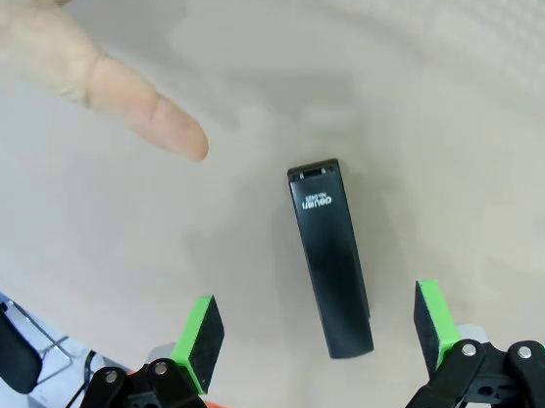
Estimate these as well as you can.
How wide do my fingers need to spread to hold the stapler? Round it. Probably around 3 centimetres.
